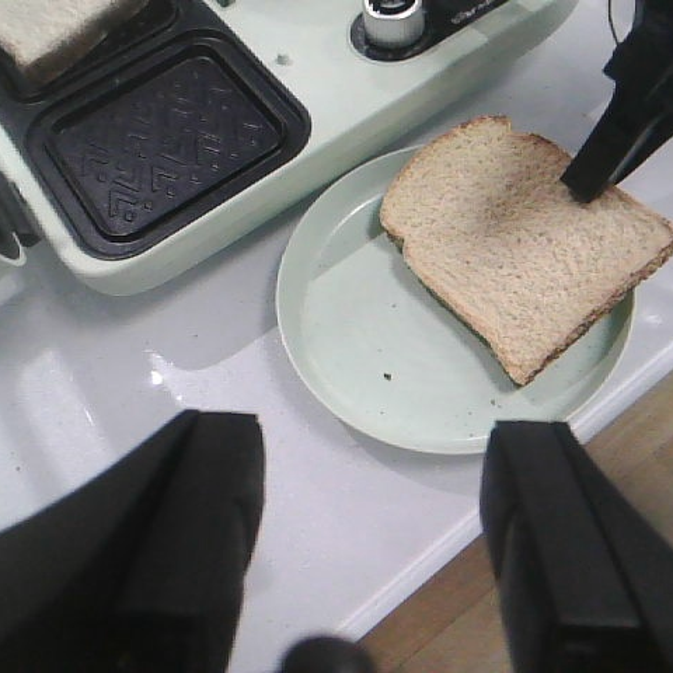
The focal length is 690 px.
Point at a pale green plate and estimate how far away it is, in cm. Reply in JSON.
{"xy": [375, 347], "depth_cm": 37.0}
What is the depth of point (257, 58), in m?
0.40
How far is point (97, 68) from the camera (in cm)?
40.8
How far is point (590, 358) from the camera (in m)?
0.35
